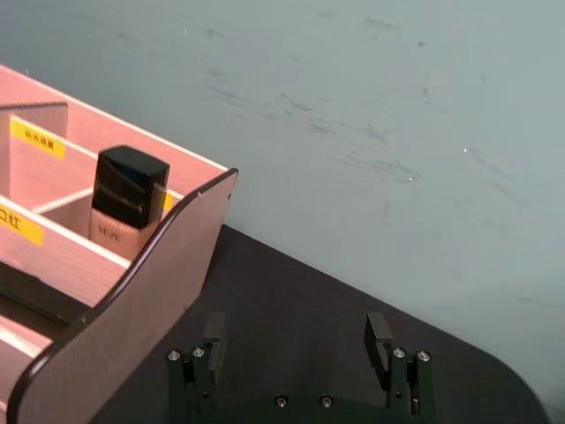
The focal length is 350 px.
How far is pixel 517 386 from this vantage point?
39.2 cm

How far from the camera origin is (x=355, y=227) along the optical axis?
0.44 m

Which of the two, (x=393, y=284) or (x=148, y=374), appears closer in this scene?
(x=148, y=374)

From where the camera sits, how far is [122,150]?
219 millimetres

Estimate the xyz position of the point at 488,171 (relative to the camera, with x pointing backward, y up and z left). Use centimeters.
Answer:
(-37.4, 4.4, -22.6)

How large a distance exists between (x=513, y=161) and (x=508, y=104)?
5.9 centimetres

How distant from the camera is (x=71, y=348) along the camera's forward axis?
0.16m

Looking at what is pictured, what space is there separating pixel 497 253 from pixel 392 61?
24.9 centimetres

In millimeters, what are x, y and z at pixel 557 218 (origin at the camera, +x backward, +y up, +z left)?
(-370, -7, -298)

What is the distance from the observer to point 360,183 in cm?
41.9

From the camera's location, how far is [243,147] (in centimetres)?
44.7

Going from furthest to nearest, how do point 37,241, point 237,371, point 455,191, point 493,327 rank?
point 493,327, point 455,191, point 237,371, point 37,241

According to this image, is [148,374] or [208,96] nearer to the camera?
[148,374]

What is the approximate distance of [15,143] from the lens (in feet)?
0.87

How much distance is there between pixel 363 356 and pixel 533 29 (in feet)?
1.16

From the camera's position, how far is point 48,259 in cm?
20.8

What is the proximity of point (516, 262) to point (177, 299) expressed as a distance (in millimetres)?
374

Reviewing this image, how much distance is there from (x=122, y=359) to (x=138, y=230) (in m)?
0.08

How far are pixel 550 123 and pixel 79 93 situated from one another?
58.1 centimetres

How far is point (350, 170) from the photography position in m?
0.42

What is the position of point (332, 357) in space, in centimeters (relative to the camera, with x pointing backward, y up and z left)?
(-33.1, -13.9, -5.0)

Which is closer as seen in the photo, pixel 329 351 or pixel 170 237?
pixel 170 237

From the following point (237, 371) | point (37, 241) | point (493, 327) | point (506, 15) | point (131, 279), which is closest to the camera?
point (131, 279)
